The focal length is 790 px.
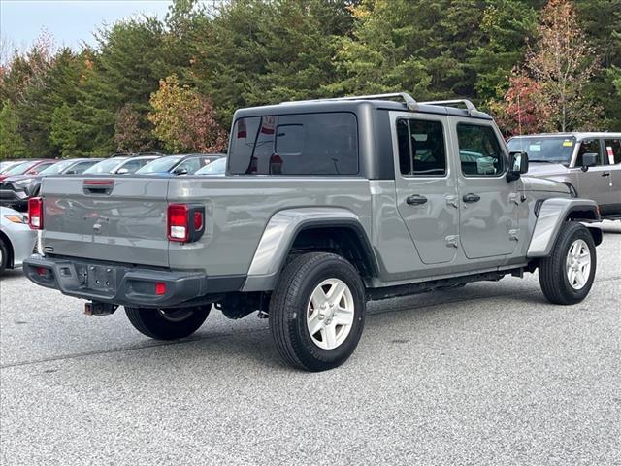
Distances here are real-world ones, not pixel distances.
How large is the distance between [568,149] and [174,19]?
156ft

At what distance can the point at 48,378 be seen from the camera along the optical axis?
5.75m

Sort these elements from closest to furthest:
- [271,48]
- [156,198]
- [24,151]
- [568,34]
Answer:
[156,198] → [568,34] → [271,48] → [24,151]

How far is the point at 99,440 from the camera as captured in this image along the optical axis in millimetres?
4422

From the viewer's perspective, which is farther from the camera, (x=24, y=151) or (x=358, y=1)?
(x=24, y=151)

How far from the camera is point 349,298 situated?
583 cm

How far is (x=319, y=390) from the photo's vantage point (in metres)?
5.27

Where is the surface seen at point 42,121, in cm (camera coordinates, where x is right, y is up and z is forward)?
(-2181, 903, 6438)

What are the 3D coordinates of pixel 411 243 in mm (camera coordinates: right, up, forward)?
(808, -81, 6309)

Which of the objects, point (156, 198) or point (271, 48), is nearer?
point (156, 198)

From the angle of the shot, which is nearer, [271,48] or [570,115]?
[570,115]

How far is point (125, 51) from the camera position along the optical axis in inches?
2183

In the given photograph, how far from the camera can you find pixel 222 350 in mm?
6469

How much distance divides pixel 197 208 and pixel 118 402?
137cm

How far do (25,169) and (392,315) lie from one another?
71.1 feet

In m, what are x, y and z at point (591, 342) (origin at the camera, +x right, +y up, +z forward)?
(2.29, -0.89, 6.45)

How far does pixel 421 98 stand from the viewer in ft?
115

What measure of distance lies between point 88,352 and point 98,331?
2.69 ft

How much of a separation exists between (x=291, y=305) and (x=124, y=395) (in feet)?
4.15

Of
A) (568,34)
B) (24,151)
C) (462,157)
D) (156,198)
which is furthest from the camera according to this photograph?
(24,151)

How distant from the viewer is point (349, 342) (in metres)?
5.82

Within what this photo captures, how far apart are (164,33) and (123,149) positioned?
8912mm

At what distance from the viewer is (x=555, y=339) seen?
6.57m
